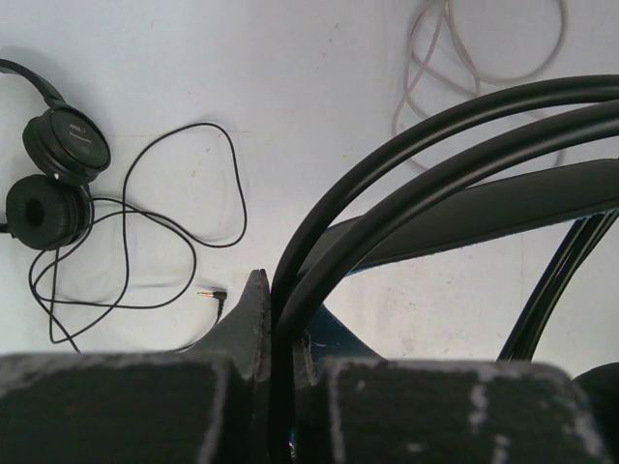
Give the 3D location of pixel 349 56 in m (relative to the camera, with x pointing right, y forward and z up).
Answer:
(0.039, 0.412, 0.174)

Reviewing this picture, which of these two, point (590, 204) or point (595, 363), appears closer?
point (590, 204)

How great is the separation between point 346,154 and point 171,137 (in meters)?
0.173

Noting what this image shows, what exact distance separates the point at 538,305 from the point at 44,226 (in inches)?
14.69

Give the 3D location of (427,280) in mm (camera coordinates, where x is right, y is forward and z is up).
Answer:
(118, 421, -49)

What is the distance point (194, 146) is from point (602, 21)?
42.9cm

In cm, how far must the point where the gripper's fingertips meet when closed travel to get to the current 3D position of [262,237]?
26.2

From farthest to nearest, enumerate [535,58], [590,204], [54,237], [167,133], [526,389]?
[535,58]
[167,133]
[54,237]
[590,204]
[526,389]

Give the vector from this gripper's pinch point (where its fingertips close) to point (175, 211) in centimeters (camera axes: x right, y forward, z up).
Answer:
(-12.2, 25.3, 3.8)

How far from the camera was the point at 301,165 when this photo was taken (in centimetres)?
41.0

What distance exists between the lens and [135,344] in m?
0.400

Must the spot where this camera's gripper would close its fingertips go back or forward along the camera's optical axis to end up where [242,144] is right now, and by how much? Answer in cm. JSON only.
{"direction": "forward", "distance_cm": 25.7}

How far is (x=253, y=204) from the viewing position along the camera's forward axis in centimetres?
40.7

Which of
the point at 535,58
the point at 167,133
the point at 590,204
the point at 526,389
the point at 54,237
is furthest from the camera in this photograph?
the point at 535,58

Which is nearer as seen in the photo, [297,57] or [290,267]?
[290,267]

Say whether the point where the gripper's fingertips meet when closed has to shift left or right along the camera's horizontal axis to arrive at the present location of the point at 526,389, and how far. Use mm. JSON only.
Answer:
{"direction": "right", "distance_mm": 27}

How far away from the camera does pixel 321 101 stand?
411 mm

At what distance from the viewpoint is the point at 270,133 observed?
16.05 inches

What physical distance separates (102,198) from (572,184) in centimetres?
39.1

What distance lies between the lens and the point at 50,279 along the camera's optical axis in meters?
0.392

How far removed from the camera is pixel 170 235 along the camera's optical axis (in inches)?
15.81

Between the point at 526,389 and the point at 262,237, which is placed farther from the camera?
the point at 262,237

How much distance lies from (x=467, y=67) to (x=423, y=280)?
218 mm

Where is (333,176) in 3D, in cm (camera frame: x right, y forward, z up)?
(2.3, 41.3, 5.5)

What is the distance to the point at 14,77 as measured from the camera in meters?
0.388

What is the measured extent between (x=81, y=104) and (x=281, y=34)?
208 mm

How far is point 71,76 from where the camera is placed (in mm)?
393
